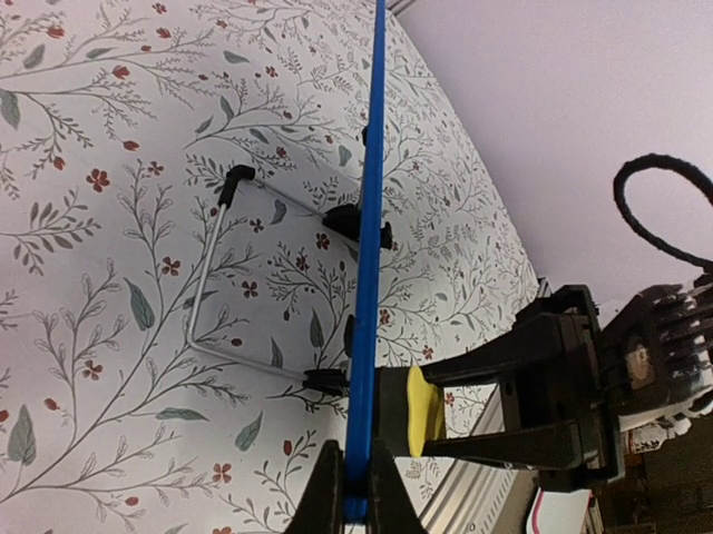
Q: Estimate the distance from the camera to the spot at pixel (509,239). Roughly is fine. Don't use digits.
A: Seventy centimetres
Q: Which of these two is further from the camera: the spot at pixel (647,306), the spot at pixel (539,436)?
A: The spot at pixel (539,436)
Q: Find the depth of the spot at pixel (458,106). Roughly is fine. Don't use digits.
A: Seventy-nine centimetres
